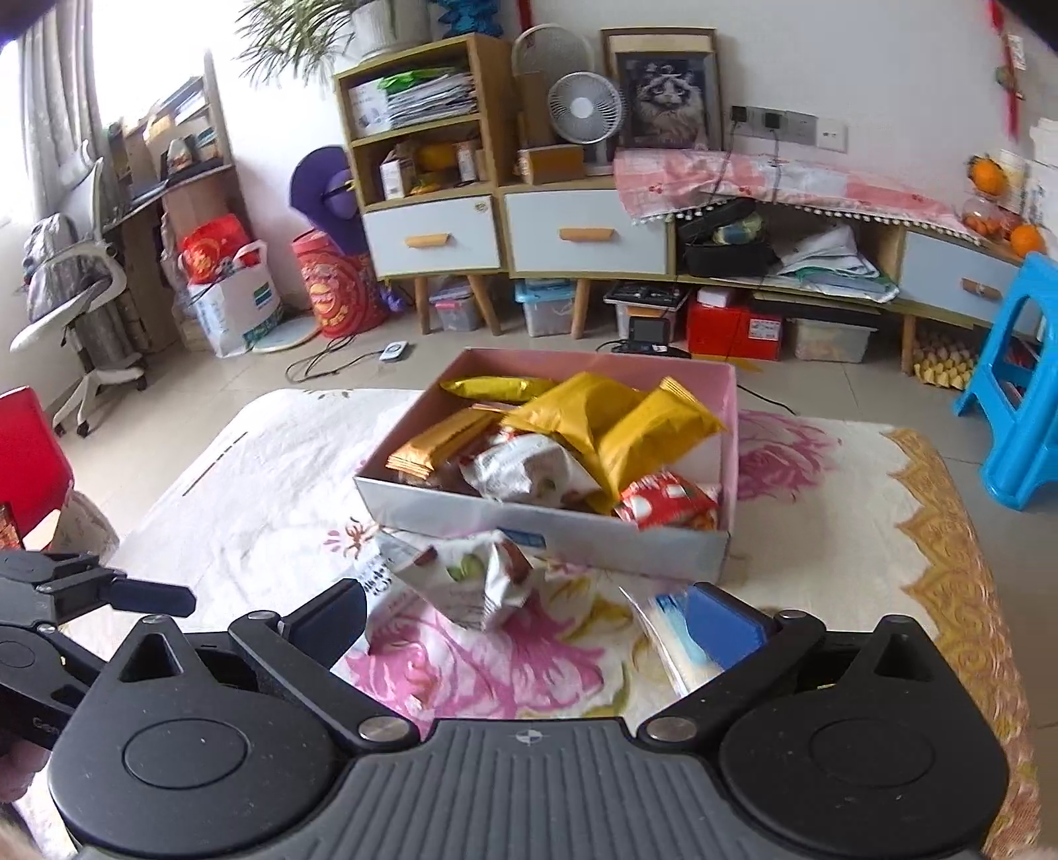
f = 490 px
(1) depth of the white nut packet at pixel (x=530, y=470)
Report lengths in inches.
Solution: Around 12.0 in.
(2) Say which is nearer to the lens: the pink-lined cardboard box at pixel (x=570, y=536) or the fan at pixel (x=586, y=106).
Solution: The pink-lined cardboard box is nearer the lens.
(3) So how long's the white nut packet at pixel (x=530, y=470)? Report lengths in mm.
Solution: Maybe 83 mm.
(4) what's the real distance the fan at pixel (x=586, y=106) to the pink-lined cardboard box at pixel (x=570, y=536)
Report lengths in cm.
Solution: Best guess: 106.5 cm.
